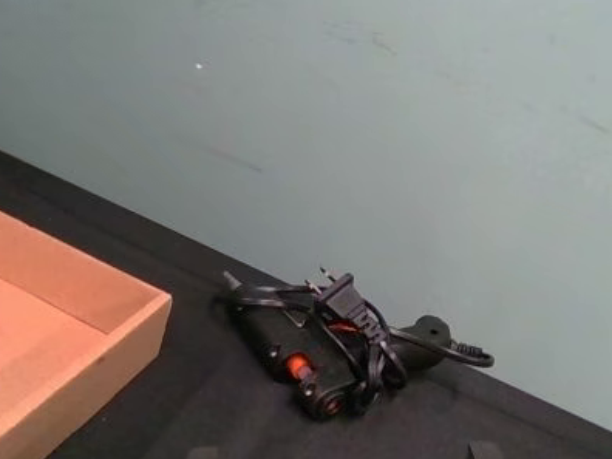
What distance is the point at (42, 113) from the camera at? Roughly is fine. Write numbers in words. Seven hundred ninety-nine millimetres
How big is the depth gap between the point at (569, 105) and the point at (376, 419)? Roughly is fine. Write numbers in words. Two hundred eighty-nine millimetres
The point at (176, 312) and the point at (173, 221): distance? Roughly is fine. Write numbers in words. Four hundred fifty-one millimetres
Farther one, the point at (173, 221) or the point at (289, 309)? The point at (173, 221)
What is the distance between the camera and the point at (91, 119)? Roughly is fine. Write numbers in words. Seven hundred eighty millimetres
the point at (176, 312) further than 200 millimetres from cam Yes
